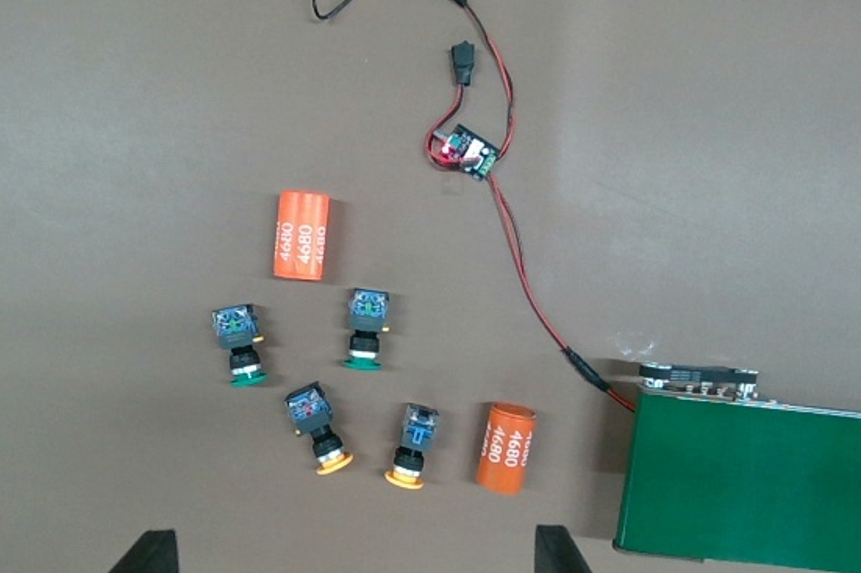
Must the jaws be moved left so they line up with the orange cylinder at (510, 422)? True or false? False.
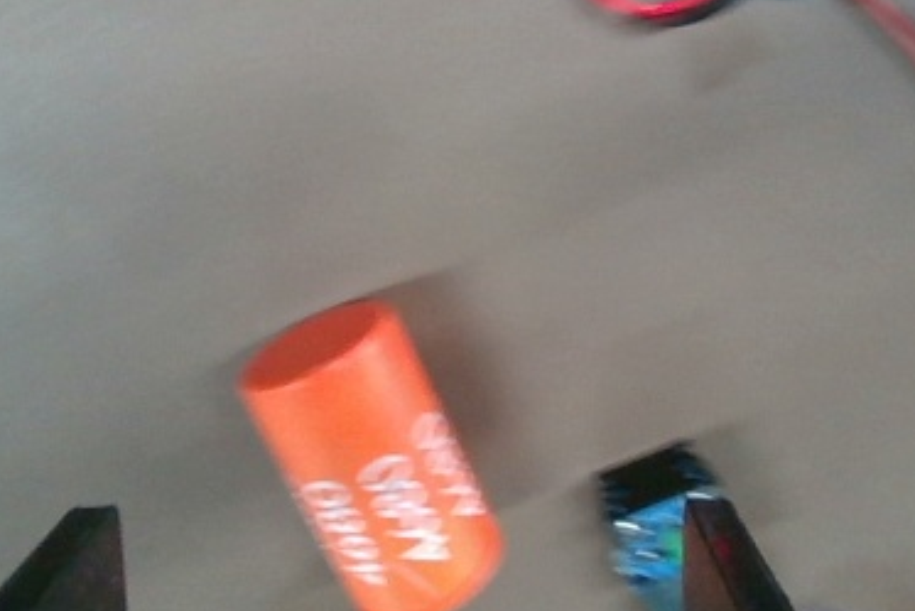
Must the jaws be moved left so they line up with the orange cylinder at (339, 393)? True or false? True.
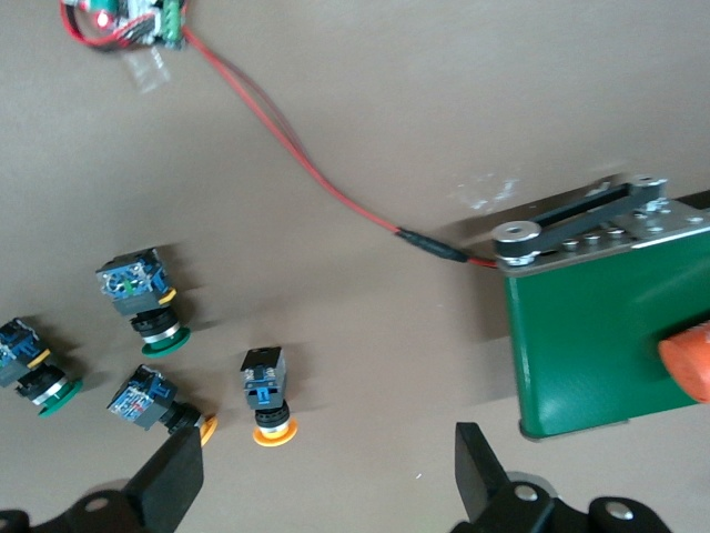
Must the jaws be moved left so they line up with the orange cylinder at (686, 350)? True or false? False.
